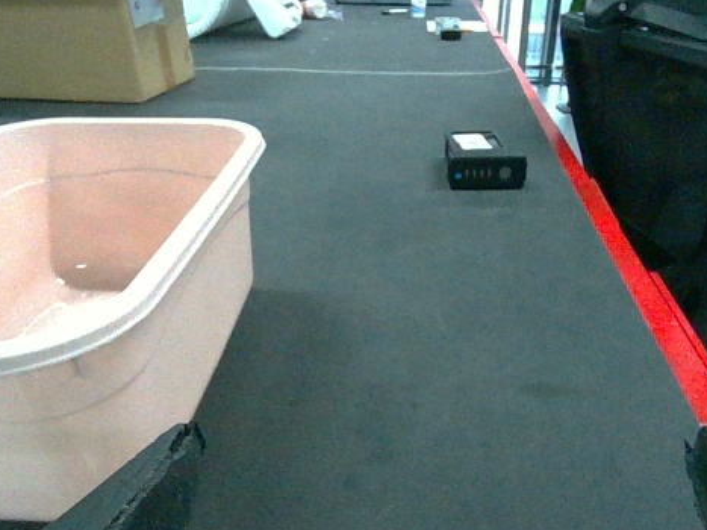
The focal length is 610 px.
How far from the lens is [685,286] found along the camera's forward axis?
3.165 feet

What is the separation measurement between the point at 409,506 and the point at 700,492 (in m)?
0.276

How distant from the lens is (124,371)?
0.288 m

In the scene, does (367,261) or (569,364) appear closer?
(569,364)

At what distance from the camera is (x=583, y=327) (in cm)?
50.7

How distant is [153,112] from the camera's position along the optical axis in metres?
1.165

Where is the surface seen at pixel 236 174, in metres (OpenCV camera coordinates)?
(-0.077, -0.059, 0.414)

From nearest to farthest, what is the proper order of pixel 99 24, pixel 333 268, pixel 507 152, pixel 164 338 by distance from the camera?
pixel 164 338 → pixel 333 268 → pixel 507 152 → pixel 99 24

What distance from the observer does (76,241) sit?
559mm

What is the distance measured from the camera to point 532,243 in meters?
0.659

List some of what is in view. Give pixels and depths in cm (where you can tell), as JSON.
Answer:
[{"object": "black chair", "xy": [665, 126]}, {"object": "box", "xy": [121, 314], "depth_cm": 26.2}, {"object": "brown carton", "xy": [46, 26]}]

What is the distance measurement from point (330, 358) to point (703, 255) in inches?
28.06

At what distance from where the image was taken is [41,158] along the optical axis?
1.748 feet

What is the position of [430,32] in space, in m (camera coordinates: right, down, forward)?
(0.258, -0.768, 2.054)

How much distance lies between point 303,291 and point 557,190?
40.8 cm

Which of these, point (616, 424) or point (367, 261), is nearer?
point (616, 424)

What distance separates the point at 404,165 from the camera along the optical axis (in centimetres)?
89.1

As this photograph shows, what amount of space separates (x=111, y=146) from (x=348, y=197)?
32.6 centimetres
